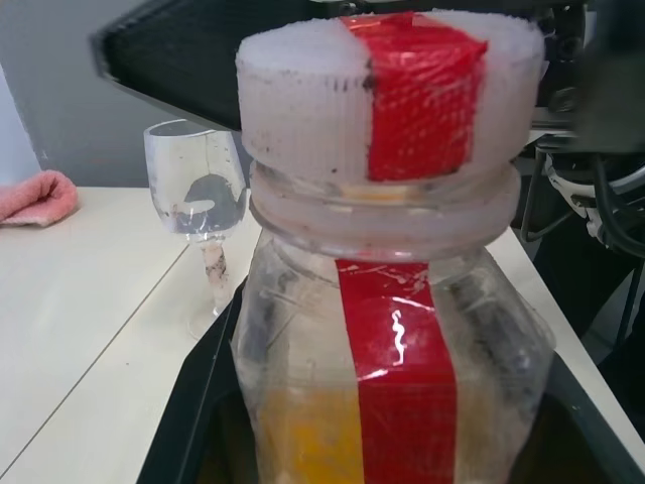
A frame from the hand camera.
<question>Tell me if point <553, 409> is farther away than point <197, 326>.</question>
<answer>no</answer>
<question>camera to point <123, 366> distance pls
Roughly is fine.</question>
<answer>311 mm</answer>
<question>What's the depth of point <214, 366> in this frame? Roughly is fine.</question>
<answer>65 mm</answer>
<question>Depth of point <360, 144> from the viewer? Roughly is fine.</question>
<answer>60 mm</answer>
